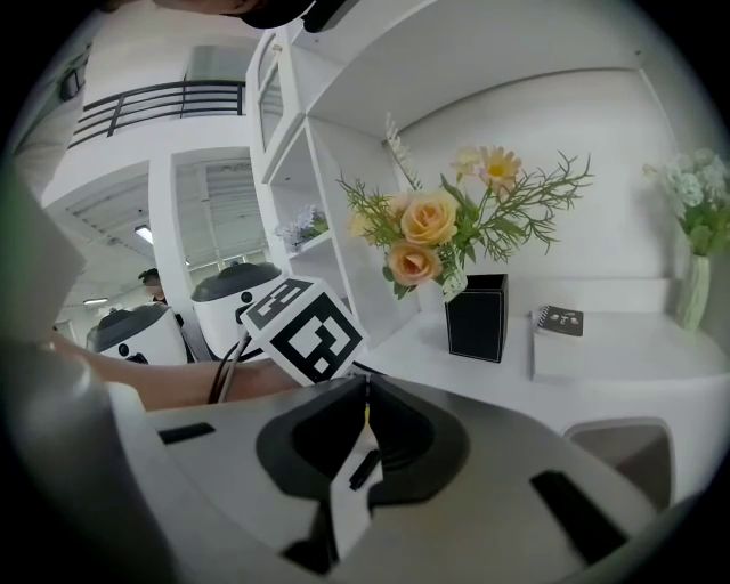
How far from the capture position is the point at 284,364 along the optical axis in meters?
0.10

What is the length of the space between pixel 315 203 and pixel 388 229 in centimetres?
52.7

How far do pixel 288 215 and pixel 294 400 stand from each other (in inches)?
22.05

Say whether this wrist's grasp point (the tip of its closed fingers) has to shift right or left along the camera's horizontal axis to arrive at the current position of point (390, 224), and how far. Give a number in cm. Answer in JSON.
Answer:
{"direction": "right", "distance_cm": 2.7}

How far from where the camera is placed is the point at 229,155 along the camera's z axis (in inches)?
50.00

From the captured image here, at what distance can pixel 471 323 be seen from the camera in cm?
23.2

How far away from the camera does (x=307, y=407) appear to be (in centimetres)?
6.3

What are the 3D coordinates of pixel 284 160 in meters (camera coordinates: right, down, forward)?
(-0.213, -0.340, 0.355)

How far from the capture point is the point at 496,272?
0.34 m

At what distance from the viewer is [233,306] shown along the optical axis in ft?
2.28

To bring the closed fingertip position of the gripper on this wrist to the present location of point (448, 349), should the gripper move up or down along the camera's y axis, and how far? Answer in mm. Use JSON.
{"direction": "down", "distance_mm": 53}

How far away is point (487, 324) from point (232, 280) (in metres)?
0.96

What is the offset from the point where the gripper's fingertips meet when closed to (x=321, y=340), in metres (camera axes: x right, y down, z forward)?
(-0.026, -0.019, 0.011)

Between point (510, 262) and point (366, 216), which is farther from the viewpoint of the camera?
point (510, 262)

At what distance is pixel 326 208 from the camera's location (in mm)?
291

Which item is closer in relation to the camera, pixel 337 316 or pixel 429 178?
pixel 337 316

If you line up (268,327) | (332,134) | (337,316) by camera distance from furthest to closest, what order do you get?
1. (332,134)
2. (337,316)
3. (268,327)

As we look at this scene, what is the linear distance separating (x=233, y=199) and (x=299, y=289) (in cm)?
373.0

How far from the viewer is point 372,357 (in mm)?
335

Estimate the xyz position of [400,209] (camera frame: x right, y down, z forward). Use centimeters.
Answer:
(2.8, -7.0, 13.5)

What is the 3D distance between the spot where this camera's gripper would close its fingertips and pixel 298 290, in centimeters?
7.3

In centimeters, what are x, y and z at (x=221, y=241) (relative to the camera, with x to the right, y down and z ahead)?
(-364.3, -127.2, 347.2)

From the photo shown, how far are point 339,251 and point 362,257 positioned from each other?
0.181 feet

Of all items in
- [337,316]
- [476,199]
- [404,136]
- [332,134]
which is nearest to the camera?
[337,316]

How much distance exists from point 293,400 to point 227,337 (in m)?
0.88

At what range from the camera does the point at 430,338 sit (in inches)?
13.60
